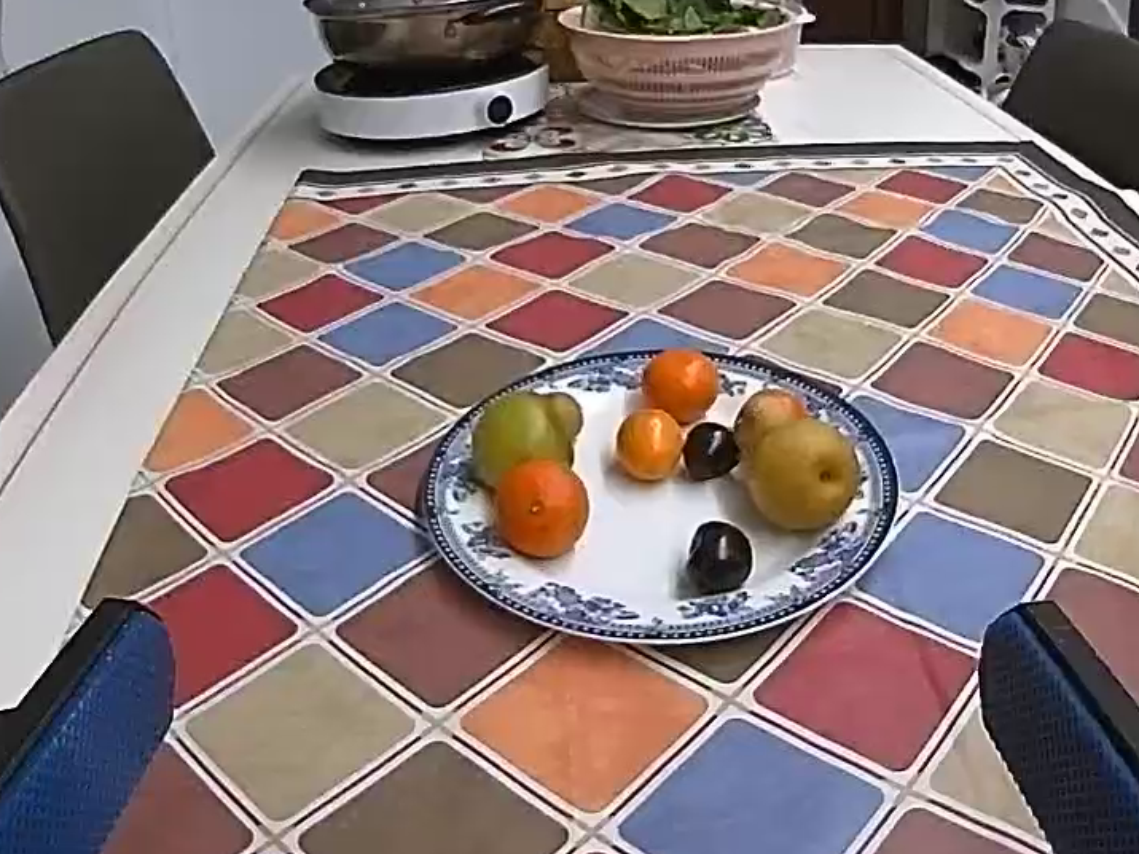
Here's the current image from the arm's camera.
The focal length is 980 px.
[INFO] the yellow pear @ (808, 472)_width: 5cm
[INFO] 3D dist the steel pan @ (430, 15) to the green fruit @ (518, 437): 58cm
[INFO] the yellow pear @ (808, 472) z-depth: 40cm
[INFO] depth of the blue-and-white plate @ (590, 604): 38cm
